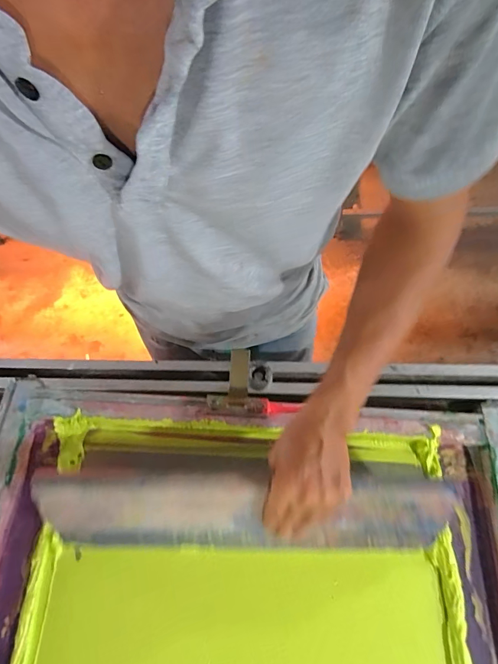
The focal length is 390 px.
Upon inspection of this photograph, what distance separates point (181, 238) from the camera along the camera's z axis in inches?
12.67

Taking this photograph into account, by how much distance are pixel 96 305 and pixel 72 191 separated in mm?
1360

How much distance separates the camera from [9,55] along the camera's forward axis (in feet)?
0.58

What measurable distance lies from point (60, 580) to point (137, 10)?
55.4 centimetres

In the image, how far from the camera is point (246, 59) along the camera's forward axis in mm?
190

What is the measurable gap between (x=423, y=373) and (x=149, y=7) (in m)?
0.55

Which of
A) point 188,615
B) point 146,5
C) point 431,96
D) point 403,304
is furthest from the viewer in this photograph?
point 188,615

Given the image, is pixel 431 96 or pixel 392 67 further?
pixel 431 96

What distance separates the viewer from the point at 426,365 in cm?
57.6

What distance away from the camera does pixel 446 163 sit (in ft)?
0.93

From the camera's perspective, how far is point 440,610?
1.485ft

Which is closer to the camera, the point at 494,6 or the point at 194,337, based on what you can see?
the point at 494,6

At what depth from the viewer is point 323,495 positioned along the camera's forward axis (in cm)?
38.2

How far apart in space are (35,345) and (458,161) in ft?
5.28

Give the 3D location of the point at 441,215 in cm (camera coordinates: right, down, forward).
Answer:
(17.4, -10.5, 34.5)

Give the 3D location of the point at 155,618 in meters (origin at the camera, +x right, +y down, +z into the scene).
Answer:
(-0.109, 0.336, 0.458)

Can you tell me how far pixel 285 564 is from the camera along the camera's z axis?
1.577 feet

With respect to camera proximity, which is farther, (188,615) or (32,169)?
(188,615)

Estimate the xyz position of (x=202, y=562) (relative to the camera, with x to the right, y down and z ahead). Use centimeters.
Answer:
(-5.8, 28.6, 48.5)

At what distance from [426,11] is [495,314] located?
140.5cm

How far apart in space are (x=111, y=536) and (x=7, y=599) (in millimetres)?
144

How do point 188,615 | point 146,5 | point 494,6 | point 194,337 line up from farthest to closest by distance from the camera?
point 194,337, point 188,615, point 494,6, point 146,5

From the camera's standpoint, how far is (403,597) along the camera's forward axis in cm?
45.7
